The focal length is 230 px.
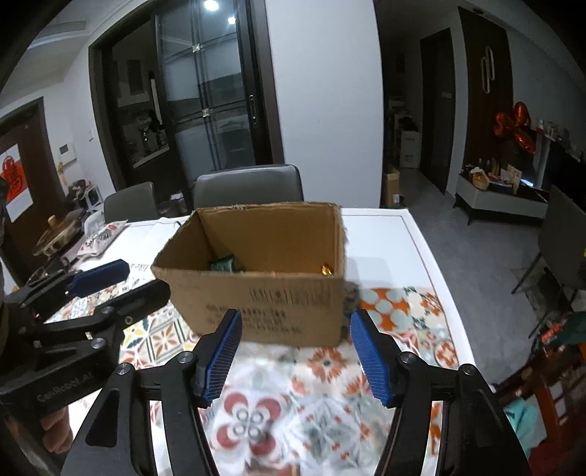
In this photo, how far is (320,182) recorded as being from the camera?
134.2 cm

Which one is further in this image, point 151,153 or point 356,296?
point 151,153

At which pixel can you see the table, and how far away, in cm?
(421, 249), 44.1 cm

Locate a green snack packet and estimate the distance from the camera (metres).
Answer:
[223,264], 0.373 metres

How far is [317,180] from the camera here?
1338mm

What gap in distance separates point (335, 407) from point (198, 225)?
13.31 inches

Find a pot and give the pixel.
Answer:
[58,230]

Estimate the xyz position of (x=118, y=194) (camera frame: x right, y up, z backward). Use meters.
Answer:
(-0.823, 0.268, -0.776)

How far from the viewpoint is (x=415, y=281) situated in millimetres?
373

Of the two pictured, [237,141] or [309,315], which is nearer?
[309,315]

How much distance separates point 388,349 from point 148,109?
3.514 metres

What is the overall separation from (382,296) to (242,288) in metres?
0.245

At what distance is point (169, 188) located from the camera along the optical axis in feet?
7.296

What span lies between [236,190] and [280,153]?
708 millimetres

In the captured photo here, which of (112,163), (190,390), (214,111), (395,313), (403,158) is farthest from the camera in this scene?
(403,158)

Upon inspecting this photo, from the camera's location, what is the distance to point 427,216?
6.165 ft

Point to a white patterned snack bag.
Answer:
[99, 238]

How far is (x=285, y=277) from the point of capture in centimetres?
20.6

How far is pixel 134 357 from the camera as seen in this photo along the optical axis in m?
0.288

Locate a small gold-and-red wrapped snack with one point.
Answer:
[326,270]

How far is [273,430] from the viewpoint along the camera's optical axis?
20.9 cm

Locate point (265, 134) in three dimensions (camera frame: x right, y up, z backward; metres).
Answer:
(-0.191, 0.731, -1.264)
